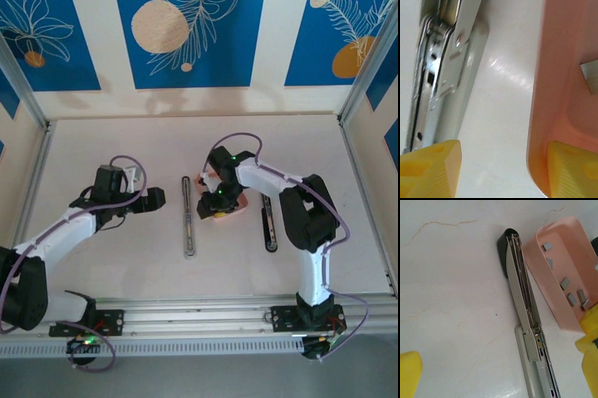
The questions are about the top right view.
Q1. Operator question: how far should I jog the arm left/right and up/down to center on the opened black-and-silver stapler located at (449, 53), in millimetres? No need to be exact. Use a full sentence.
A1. In the wrist camera view, aligning the jaws with the opened black-and-silver stapler located at (449, 53) takes a move of 28 millimetres to the left and 38 millimetres up.

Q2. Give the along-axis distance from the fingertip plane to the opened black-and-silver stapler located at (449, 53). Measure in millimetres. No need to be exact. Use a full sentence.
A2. In the pointing direction, the distance still to close between the jaws and the opened black-and-silver stapler located at (449, 53) is 28 millimetres.

